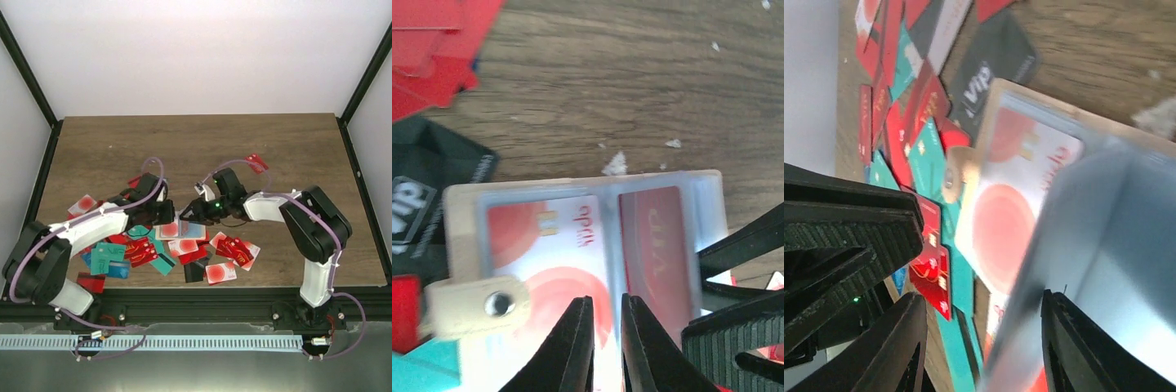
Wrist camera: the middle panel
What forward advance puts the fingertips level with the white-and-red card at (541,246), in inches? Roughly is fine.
2
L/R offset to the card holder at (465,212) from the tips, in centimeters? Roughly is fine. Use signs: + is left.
6
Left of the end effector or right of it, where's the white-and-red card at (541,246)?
left
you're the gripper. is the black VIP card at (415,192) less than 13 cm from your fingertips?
Yes.
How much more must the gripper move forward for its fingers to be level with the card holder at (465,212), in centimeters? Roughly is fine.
5
